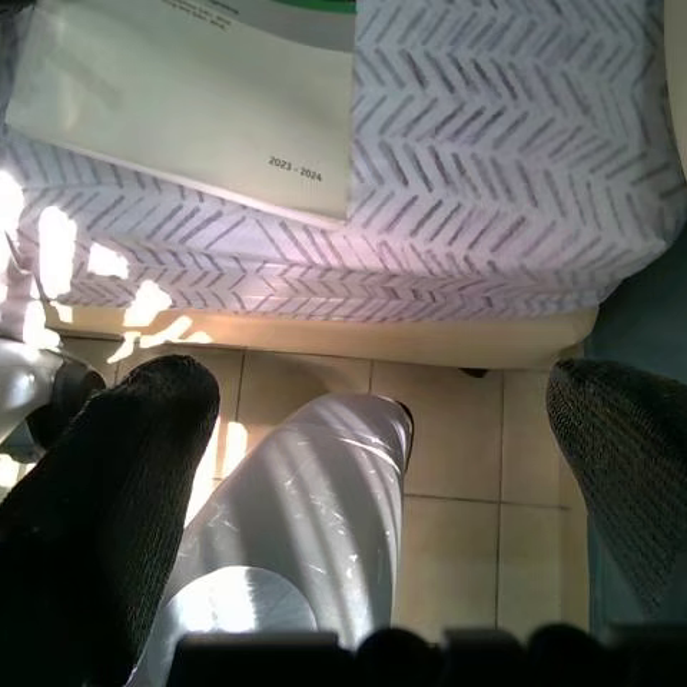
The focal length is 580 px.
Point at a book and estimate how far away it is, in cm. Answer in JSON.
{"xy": [215, 96], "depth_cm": 42.7}
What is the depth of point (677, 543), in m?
0.068
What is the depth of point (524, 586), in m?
0.810
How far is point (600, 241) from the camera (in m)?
0.416
